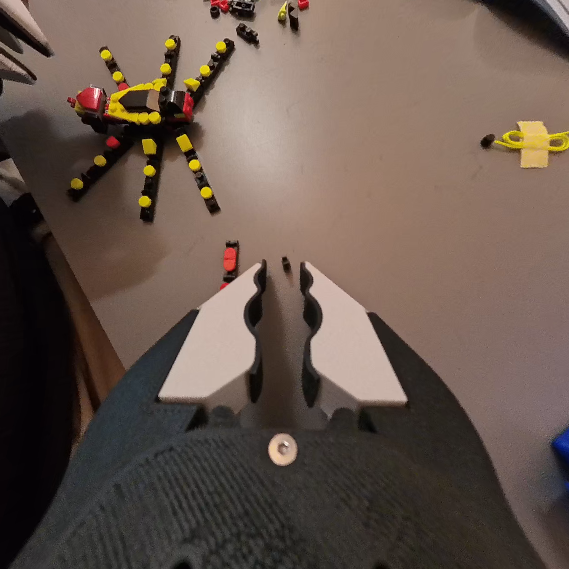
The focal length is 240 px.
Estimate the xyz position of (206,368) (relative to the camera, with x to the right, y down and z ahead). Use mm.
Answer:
(-23, 25, 71)

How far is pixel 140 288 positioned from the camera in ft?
0.551

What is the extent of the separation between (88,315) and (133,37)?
0.787 ft

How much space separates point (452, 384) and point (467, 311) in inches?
1.75

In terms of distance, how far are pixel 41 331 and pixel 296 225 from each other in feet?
0.671

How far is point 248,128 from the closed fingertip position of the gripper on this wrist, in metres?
0.112

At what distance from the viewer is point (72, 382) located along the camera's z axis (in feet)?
0.604

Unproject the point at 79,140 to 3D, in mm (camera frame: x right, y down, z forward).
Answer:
(-166, -117, 193)

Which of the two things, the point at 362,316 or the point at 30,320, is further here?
the point at 30,320

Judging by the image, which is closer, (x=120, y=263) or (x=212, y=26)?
(x=120, y=263)

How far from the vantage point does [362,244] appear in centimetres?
16.0

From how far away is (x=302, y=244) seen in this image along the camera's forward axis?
0.536 feet

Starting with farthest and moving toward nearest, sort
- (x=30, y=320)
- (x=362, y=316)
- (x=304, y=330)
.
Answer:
(x=30, y=320) > (x=304, y=330) > (x=362, y=316)

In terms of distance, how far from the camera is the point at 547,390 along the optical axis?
13.5cm

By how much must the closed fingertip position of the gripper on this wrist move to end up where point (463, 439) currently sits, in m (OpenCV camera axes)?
(0.041, 0.050, -0.097)

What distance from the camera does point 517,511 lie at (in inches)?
4.99

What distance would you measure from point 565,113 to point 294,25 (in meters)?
0.205

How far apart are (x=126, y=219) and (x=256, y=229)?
0.099 metres

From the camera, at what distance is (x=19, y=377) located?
0.160 metres

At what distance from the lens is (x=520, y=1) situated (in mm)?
178

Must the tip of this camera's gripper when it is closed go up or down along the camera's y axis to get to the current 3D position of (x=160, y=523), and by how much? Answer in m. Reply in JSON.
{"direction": "down", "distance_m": 0.055}

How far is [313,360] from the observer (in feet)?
0.242

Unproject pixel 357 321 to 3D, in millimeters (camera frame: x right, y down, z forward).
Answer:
(27, 14, 89)

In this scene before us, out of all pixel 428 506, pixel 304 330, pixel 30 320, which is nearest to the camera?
pixel 428 506

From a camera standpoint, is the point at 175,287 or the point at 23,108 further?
the point at 23,108

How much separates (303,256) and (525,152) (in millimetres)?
162

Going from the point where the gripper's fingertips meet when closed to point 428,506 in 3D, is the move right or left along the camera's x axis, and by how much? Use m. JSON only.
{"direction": "right", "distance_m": 0.026}
